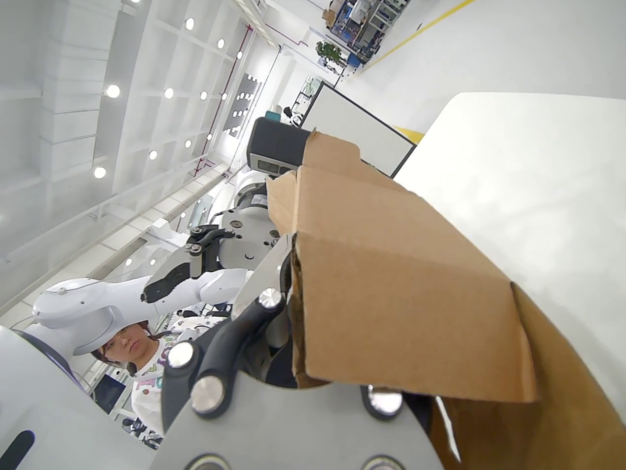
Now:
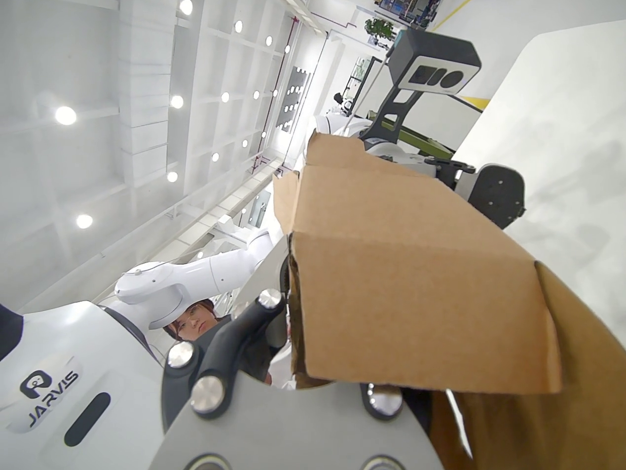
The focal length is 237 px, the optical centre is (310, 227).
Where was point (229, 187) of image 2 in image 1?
[166, 189]
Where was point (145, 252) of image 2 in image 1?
[60, 257]
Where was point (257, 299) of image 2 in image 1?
on the gripper
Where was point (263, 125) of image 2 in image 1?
[209, 127]
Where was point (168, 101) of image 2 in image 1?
[102, 90]
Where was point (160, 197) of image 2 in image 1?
[82, 195]
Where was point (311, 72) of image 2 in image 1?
[262, 82]
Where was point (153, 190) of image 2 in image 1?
[74, 187]
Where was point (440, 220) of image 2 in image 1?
moved
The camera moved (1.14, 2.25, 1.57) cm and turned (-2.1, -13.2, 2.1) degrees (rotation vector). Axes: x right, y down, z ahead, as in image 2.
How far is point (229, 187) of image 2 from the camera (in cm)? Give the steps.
Match in image 1: (166, 189)
Lens distortion: small
Without the rotation = (166, 189) rotated by (2.1, 13.2, -2.1) degrees = (231, 188)
Disparity in x = 231 - 229 = 2 px, too small to triangulate
Depth ≈ 634.6 cm
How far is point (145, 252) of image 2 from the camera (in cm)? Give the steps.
Match in image 1: (60, 257)
Lens distortion: too large to triangulate
Depth ≈ 460.2 cm
